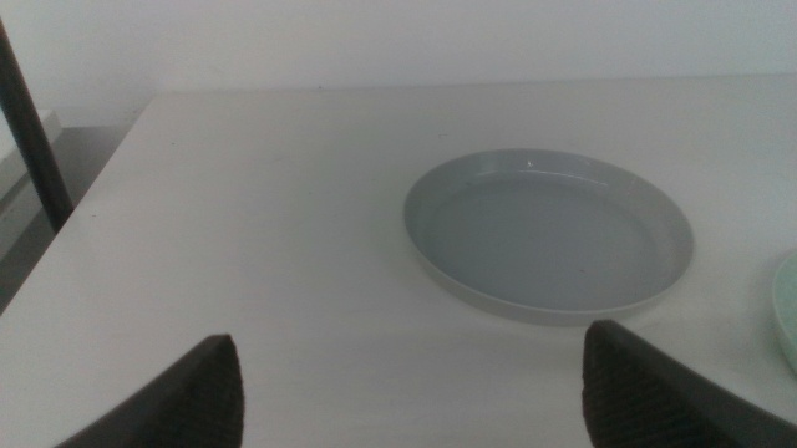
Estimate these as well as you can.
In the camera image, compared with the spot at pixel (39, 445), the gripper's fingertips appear higher.
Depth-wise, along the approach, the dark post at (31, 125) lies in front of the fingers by 27.8cm.
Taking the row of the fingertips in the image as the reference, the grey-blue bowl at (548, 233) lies above it.
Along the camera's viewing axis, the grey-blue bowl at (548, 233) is 38.3cm out.
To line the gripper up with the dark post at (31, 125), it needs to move 24.7cm left.
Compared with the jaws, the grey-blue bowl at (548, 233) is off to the right.
